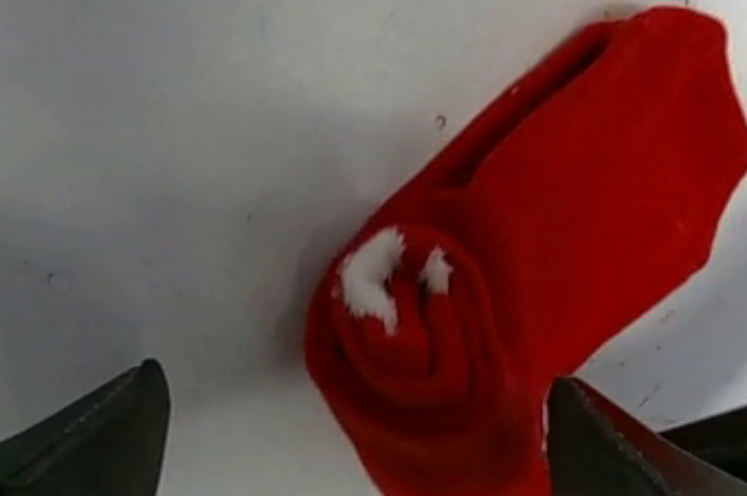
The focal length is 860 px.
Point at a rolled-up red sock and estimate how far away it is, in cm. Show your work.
Location: (572, 207)
Edges: (375, 482), (684, 10)
Apparent span = sqrt((684 - 375)^2 + (482 - 10)^2) = 564 px
Physical span ≈ 11.8 cm
Depth = focal length * physical span / apparent span = 860 * 11.8 / 564 = 18.0 cm
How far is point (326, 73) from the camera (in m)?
0.148
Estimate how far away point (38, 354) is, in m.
0.144
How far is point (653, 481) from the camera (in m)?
0.095
